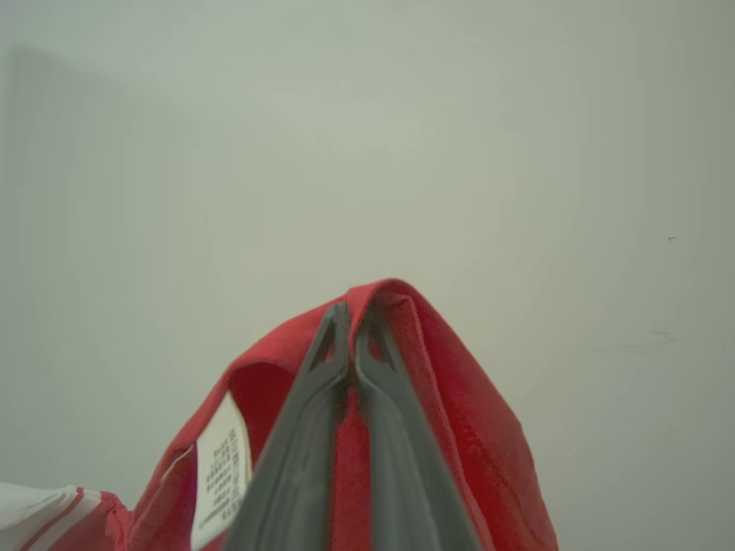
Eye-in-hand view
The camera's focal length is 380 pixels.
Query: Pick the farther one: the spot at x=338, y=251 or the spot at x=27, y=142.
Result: The spot at x=27, y=142.
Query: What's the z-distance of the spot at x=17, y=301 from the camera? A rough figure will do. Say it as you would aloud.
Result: Seventy centimetres.
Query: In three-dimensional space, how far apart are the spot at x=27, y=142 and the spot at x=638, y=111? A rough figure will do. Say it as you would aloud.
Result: One hundred two centimetres.
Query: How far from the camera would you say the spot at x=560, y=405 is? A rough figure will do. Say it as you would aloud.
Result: Forty-four centimetres.
